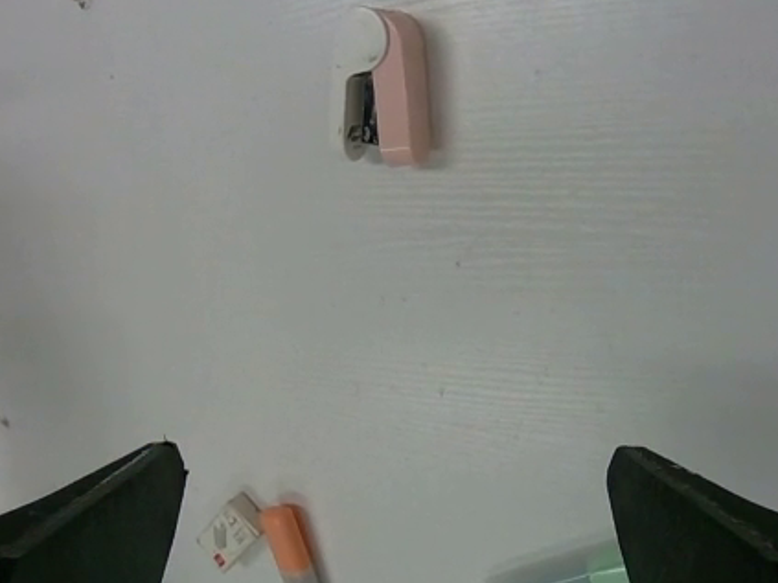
Query: What lateral correction lines the TCP up with the whitish eraser at pixel column 236, row 528? In inches, please.
Result: 4.0 in left
Query: How far must I push the gripper forward so the fingertips line up with the whitish eraser at pixel column 236, row 528? In inches, please.
Result: approximately 5.6 in
